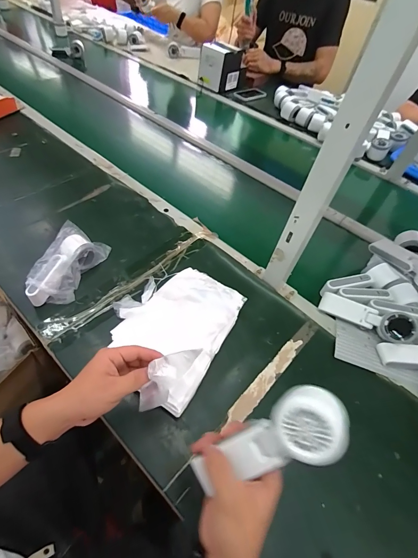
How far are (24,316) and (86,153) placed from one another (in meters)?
0.581

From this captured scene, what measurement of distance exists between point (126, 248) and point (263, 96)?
104.6 cm

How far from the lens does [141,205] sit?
75.0 centimetres

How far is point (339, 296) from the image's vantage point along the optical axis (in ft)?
2.058

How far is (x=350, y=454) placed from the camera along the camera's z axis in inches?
18.93

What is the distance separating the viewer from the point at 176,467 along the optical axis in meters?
0.420

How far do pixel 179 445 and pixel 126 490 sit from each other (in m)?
0.718

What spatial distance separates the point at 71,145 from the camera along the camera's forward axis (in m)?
0.921

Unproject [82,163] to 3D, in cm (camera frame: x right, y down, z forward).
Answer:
(-37.3, -33.5, 85.2)

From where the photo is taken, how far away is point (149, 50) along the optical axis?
1545 mm

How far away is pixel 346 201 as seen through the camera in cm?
107.0

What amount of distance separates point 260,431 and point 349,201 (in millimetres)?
965

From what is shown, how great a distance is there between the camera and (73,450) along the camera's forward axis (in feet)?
2.134

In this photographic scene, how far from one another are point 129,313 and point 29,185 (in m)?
0.525

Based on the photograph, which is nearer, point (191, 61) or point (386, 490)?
point (386, 490)

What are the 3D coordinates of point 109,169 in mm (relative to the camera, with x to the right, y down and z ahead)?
(-292, -315, 848)

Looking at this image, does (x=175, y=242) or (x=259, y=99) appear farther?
(x=259, y=99)

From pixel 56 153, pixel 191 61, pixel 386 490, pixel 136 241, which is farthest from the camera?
pixel 191 61

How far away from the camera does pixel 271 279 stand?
2.054 ft

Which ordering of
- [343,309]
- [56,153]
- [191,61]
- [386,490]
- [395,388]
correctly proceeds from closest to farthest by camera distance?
[386,490] < [395,388] < [343,309] < [56,153] < [191,61]

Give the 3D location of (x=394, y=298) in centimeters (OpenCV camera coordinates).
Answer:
(37.2, 4.1, 63.9)

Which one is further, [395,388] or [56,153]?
[56,153]

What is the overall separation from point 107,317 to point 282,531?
432mm
